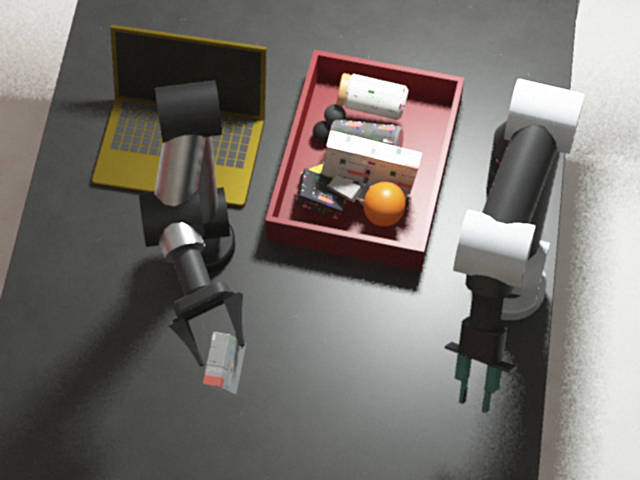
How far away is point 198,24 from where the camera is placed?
11.985ft

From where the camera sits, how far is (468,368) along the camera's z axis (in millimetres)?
3073

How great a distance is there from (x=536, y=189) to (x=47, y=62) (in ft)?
6.07

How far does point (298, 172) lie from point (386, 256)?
0.861ft

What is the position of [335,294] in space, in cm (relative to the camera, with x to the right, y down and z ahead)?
(2.9, 10.1, 333.9)

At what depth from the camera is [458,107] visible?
3.50 meters

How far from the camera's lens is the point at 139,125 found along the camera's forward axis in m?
3.51

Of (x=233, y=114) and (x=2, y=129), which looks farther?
(x=2, y=129)

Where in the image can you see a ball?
(321, 131)

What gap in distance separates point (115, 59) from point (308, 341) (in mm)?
678

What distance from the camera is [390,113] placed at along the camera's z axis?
343.5 cm

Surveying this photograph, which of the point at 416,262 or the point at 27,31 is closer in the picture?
the point at 416,262

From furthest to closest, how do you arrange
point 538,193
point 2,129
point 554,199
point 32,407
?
point 2,129 > point 554,199 > point 32,407 > point 538,193

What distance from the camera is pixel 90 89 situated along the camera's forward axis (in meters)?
3.57

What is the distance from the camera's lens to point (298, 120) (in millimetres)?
3444

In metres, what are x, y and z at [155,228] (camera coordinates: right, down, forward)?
(-0.272, -0.019, 2.966)

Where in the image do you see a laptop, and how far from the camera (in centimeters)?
[172,66], 345.8 centimeters

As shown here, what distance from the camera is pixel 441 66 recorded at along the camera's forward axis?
11.811 ft

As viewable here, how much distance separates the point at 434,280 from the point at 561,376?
2.571 feet
